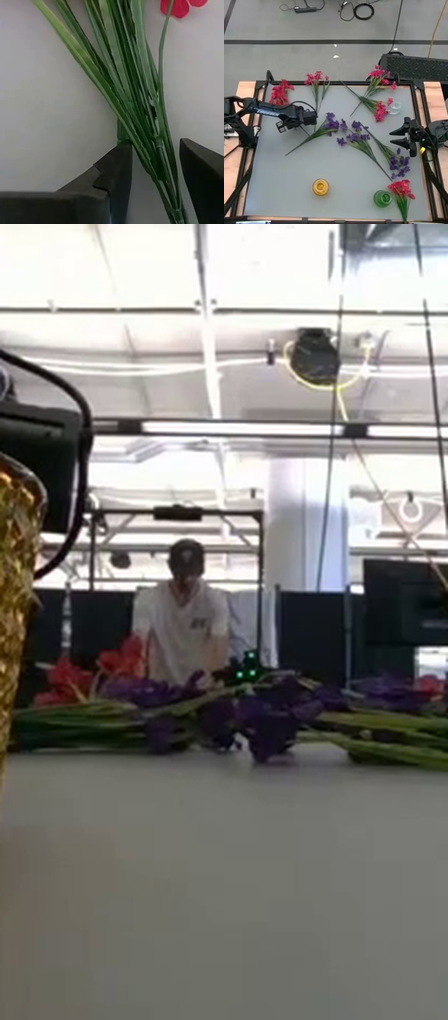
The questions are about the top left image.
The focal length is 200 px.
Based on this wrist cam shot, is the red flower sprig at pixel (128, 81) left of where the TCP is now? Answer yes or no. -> Yes.
